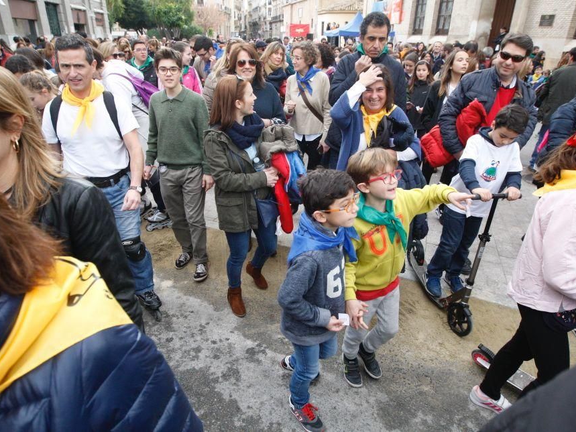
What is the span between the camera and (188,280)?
3892 mm

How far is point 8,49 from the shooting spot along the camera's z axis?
31.8 feet

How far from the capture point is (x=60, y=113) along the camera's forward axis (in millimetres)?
2822

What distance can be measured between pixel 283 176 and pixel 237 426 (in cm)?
188

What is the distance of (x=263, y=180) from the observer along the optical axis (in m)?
3.05

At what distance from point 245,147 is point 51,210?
6.04 ft

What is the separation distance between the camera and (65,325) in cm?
85

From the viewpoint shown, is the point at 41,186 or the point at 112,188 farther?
the point at 112,188

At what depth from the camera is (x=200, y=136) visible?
3704 mm

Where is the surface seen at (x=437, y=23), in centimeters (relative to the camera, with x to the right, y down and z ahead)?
(886, -1138, 2158)

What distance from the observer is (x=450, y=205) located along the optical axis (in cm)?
332

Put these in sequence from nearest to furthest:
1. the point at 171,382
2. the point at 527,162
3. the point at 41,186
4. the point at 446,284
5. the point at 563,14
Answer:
the point at 171,382
the point at 41,186
the point at 446,284
the point at 527,162
the point at 563,14

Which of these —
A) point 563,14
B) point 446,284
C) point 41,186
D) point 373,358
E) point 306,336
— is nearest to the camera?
point 41,186

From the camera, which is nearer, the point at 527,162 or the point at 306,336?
the point at 306,336

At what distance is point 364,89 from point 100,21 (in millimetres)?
37277

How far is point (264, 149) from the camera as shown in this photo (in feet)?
10.1

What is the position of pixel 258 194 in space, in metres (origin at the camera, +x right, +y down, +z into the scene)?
(-0.26, -0.19, 3.19)

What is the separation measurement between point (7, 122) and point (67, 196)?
33cm

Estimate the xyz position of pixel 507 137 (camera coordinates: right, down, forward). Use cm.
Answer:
(182, -65, 302)

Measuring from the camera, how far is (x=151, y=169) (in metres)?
4.02

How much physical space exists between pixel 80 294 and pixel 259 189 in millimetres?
2318

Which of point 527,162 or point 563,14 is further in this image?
point 563,14

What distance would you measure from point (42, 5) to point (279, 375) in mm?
29615
